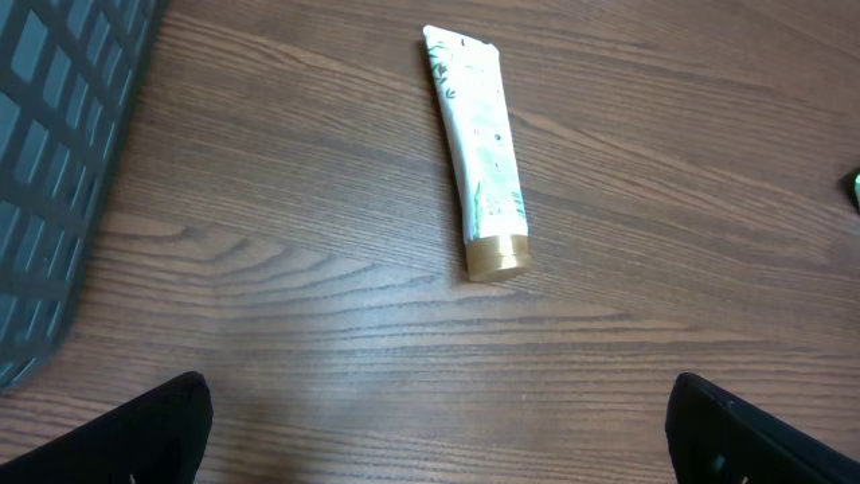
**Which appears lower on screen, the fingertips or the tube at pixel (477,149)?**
The fingertips.

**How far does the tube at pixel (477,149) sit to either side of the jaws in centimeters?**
Right: 3.4 cm.

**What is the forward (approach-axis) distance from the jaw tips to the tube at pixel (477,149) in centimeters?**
25.4 cm.

